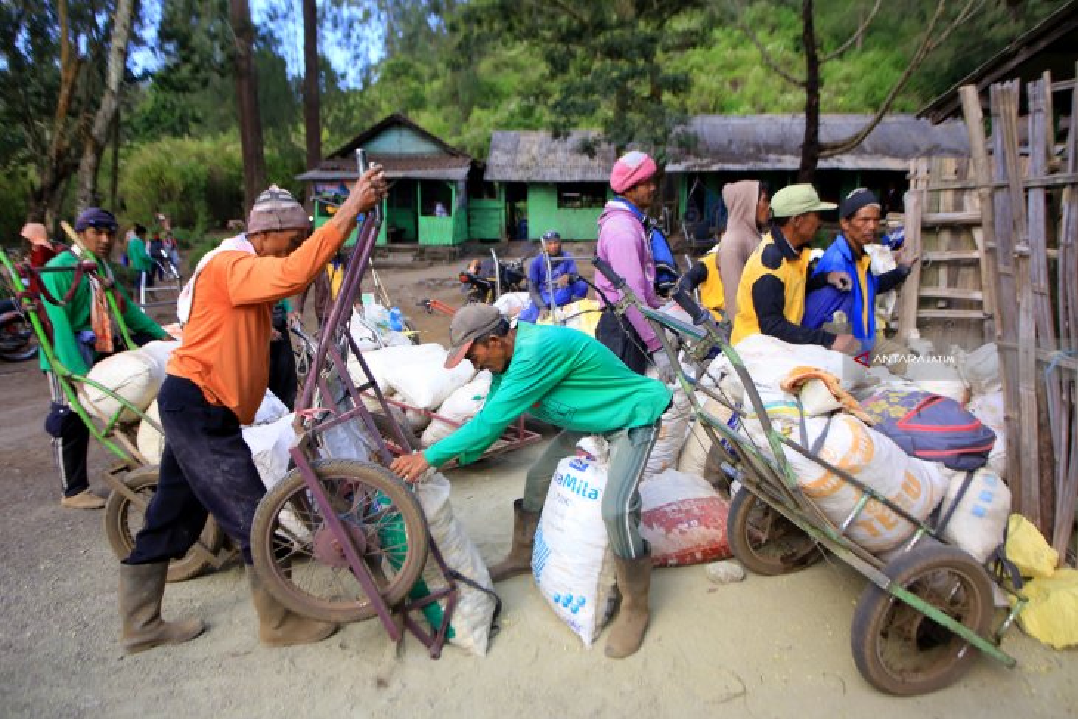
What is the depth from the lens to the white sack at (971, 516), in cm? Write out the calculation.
Opposite edges: (983, 468), (983, 564)
Physical size parallel to the image plane: about 37.3 cm
Size in pixels = 564 - 468 = 96 px
Focal length: about 730 px
Distance from the camera = focal length * physical size / size in pixels = 730 * 37.3 / 96 = 283.6 cm
